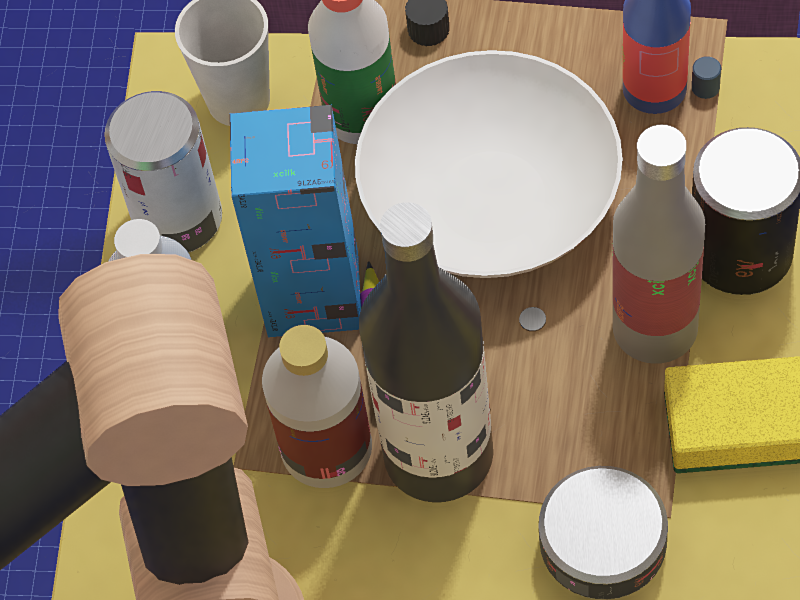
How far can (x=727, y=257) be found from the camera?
1.622 m

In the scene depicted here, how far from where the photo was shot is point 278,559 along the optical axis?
159.5cm

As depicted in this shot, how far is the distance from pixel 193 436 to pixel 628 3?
1.957ft

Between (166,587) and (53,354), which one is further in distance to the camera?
(53,354)

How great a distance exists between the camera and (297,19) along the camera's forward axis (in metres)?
2.323

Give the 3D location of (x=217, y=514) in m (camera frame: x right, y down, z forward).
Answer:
(-0.104, 0.122, 1.340)

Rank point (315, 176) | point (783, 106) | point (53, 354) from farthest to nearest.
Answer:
point (53, 354), point (783, 106), point (315, 176)

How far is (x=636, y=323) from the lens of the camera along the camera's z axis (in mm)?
1603

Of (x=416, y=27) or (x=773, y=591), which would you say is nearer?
(x=773, y=591)

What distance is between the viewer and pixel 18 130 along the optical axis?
2703 mm

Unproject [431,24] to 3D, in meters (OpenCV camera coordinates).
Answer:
(0.024, -0.207, 1.771)

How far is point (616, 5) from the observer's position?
2.269m

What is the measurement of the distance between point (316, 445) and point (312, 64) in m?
0.363

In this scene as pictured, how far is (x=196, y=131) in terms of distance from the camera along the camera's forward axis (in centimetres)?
162.9

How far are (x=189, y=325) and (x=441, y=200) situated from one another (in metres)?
0.533

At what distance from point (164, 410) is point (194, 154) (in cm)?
47.5

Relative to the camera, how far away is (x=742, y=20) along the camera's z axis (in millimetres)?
2277
